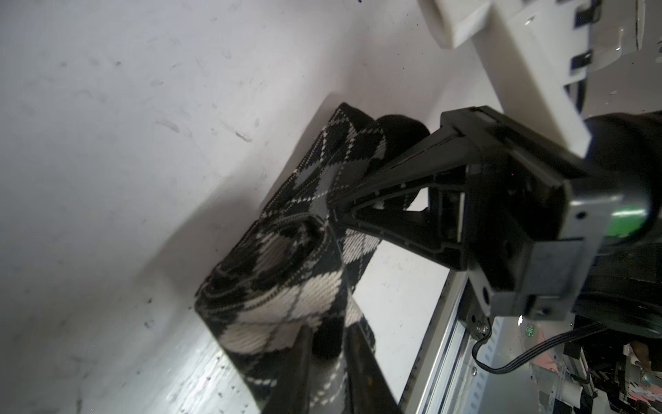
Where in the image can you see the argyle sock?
[287,280]

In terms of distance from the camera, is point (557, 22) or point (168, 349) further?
point (168, 349)

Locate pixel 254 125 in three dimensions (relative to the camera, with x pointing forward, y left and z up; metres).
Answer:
(0.119, 0.039, 0.036)

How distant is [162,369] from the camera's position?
4.07 inches

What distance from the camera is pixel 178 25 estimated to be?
0.099 m

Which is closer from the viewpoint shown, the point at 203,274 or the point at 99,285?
the point at 99,285

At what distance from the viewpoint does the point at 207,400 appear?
0.115 m

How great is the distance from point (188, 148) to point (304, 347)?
0.090 m

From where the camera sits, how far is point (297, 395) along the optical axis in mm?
61

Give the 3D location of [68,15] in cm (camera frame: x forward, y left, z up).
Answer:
(8.1, 9.1, 6.0)

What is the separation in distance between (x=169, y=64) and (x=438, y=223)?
5.63 inches

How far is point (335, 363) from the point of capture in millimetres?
88

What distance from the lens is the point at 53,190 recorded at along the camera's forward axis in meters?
0.080

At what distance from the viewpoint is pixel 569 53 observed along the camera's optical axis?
8.9 centimetres

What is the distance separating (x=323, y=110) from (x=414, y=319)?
18.6 centimetres

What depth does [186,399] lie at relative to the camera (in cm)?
11.0

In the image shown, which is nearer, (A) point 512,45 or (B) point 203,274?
(A) point 512,45

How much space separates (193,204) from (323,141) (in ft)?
0.245
